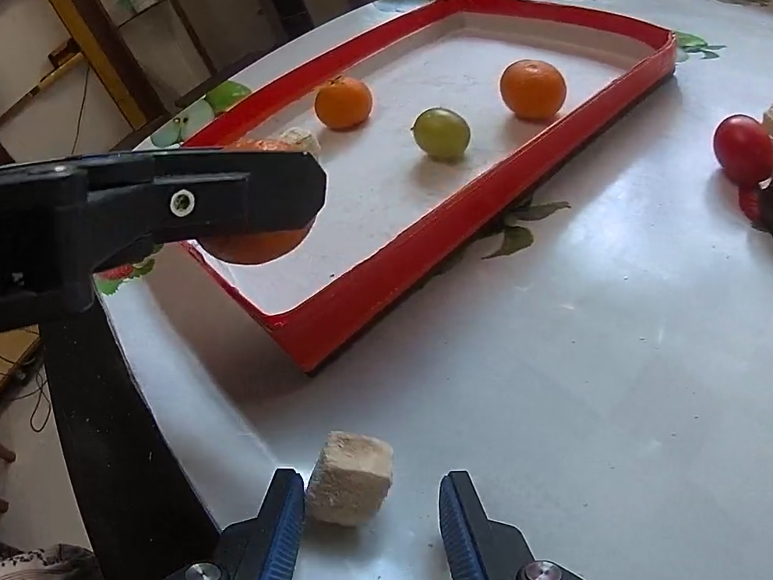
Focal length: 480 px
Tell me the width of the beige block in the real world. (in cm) Around 1.9 centimetres
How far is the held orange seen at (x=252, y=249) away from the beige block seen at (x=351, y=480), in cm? Around 6.2 centimetres
